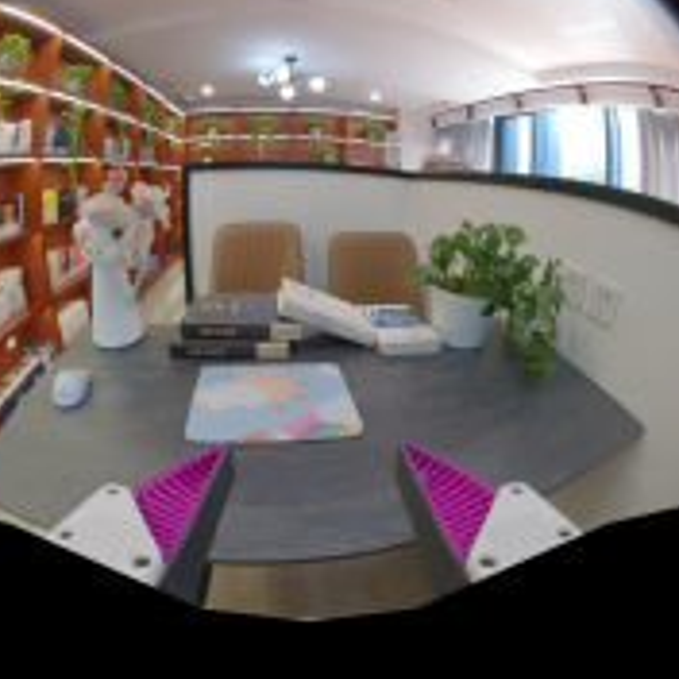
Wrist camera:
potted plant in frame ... yes
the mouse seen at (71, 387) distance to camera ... 426 mm
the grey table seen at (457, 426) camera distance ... 503 mm
